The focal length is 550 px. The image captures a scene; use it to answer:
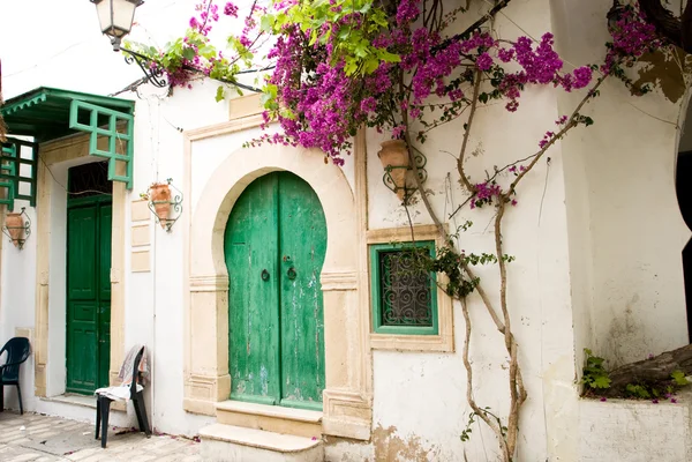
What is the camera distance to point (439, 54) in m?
3.84

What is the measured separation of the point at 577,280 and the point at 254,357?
9.45 feet

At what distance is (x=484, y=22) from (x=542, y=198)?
1.31 metres

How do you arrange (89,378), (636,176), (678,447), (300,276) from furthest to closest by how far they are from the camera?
(89,378), (300,276), (636,176), (678,447)

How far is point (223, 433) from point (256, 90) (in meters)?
2.92

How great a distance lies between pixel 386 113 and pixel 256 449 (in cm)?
274

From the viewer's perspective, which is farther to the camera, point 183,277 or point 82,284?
point 82,284

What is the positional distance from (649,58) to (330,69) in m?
2.33

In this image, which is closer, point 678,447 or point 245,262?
point 678,447

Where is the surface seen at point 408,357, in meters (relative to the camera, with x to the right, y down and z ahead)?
(0.46, 0.92, 4.02)

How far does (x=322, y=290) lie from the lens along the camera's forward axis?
14.8ft

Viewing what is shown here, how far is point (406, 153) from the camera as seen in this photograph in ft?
13.3

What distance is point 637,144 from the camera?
13.1 feet

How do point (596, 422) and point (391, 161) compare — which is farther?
point (391, 161)

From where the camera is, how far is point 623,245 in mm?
3959

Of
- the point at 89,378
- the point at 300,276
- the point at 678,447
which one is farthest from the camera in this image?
the point at 89,378

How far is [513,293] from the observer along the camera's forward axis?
3.67m

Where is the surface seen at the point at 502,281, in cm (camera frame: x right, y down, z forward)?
(102, 33, 361)

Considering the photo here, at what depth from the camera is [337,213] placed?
445 centimetres

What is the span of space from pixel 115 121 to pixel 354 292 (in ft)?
10.8

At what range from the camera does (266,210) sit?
5062 mm

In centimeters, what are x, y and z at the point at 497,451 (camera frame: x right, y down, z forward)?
(100, 145, 365)

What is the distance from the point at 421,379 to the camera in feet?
13.0
